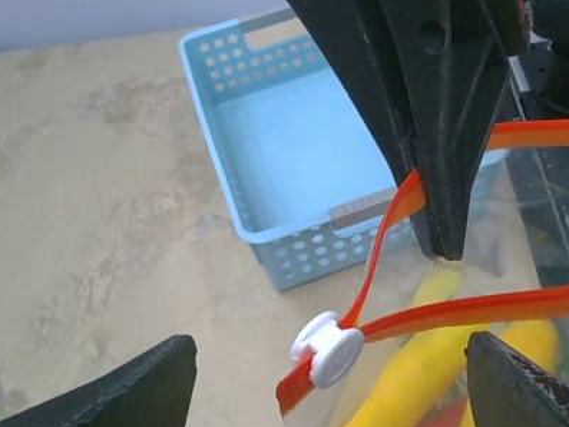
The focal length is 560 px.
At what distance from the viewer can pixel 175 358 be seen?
0.436ft

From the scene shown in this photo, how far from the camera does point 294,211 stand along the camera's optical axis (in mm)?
511

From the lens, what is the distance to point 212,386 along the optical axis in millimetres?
414

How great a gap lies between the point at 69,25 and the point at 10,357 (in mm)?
524

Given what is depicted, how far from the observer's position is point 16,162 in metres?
0.647

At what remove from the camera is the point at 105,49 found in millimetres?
771

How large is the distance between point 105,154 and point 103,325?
0.720ft

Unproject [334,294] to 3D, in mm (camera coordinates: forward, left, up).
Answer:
(445, -41, -65)

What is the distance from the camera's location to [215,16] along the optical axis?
800 mm

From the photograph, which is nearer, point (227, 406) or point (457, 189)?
point (457, 189)

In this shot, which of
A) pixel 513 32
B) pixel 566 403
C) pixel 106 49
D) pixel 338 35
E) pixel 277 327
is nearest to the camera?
pixel 566 403

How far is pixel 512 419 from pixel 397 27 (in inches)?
4.46

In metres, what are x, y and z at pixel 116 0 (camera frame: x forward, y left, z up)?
(0.797, 0.220, 0.282)

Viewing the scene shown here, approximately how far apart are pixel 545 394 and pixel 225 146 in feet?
1.645

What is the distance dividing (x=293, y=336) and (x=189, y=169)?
0.229 metres

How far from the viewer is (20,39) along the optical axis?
2.808 ft

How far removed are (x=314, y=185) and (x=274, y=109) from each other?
0.128 meters

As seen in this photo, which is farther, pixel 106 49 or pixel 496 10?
pixel 106 49

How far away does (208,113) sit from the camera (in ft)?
1.743

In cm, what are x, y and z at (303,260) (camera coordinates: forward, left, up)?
(42.8, -1.5, -3.6)

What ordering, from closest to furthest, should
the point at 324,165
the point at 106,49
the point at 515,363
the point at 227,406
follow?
1. the point at 515,363
2. the point at 227,406
3. the point at 324,165
4. the point at 106,49

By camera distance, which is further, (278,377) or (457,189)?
(278,377)

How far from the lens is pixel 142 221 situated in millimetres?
545
